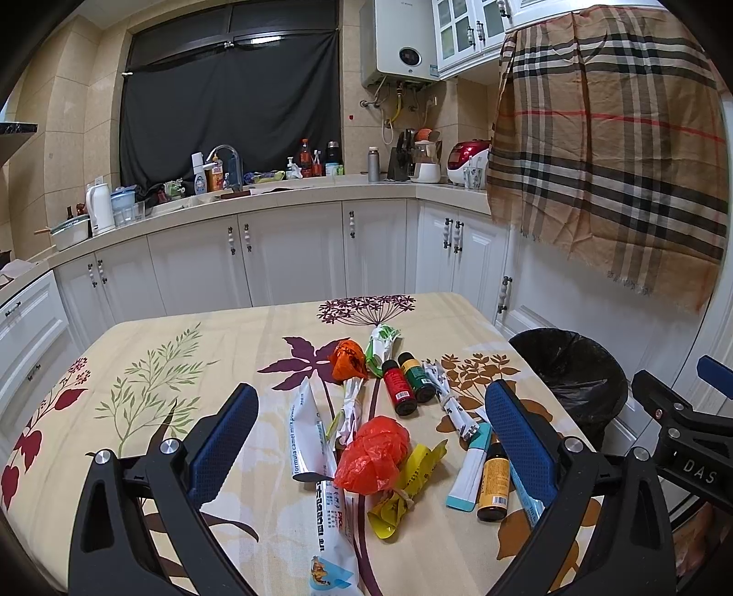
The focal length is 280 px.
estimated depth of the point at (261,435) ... 24.3 cm
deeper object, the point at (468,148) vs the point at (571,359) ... The point at (468,148)
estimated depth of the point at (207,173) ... 133.1 cm
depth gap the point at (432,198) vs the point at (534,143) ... 55.0 cm
